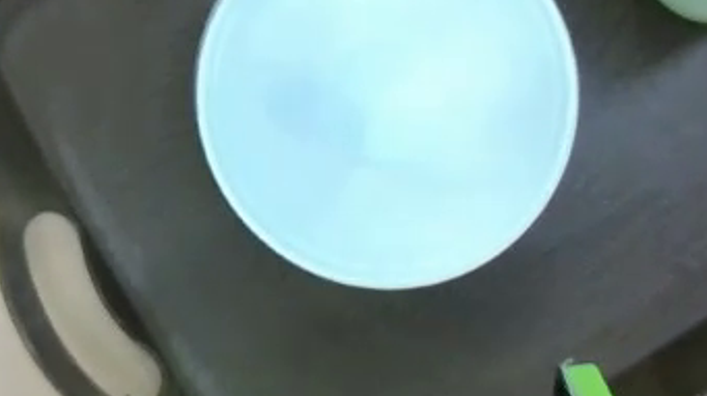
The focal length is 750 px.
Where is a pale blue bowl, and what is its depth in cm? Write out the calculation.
Location: (388, 63)
Endpoints: (198, 95), (577, 95)
Size in the image = 577 - 198 = 379 px
True size ~ 12.5 cm
Distance = focal length * true size / size in the image = 750 * 12.5 / 379 = 24.7 cm
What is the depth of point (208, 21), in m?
0.27
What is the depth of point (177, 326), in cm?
28.1
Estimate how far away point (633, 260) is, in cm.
28.4
